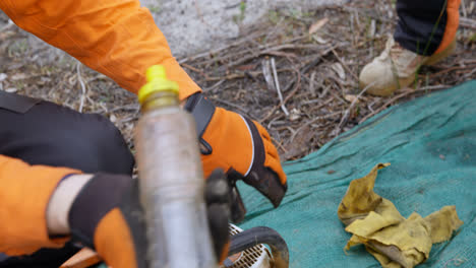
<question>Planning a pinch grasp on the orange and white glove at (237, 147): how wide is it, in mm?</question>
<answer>115</answer>
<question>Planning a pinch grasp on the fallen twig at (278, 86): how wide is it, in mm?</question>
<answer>8</answer>
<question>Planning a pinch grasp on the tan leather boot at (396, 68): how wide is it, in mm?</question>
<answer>117</answer>
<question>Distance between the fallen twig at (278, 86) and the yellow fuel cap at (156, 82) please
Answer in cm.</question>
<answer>75.6</answer>
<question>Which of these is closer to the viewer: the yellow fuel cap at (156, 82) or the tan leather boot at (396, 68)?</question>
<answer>yellow fuel cap</answer>
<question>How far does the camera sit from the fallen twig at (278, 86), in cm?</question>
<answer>130.4</answer>
